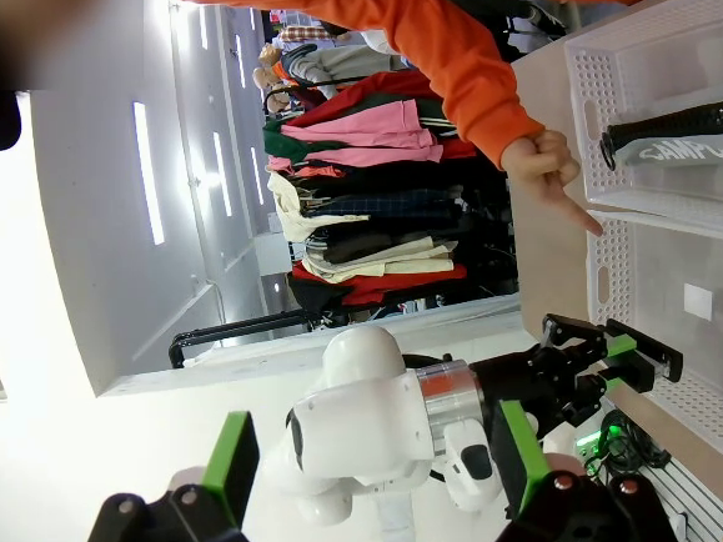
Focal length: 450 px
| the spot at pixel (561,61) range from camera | 629 mm. |
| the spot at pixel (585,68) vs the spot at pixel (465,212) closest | The spot at pixel (585,68). |
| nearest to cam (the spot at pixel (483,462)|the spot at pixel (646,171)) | The spot at pixel (483,462). |
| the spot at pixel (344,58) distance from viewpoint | 2786 mm. |
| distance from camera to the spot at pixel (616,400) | 640 mm. |
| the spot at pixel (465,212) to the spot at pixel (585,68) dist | 1501 mm. |
